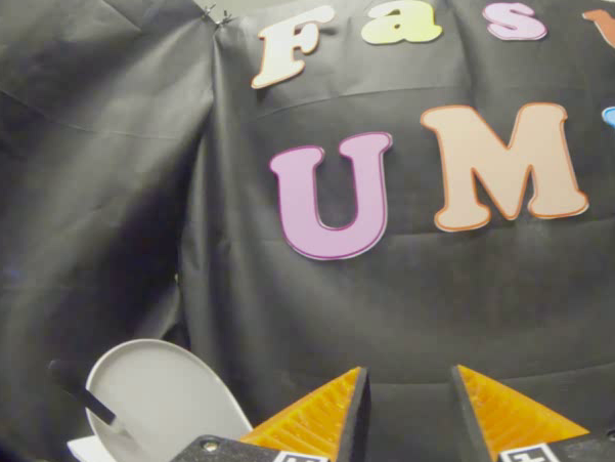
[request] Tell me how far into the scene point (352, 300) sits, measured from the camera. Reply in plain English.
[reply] Roughly 64.4 cm from the viewpoint.
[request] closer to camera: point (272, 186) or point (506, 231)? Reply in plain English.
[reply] Point (506, 231) is nearer the lens.
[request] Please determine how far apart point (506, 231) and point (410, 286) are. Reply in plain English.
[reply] The distance is about 23.0 cm.
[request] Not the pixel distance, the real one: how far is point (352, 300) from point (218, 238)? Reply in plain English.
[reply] Best guess: 38.2 cm.
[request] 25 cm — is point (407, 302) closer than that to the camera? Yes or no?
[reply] no
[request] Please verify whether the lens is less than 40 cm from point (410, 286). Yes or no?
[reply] no
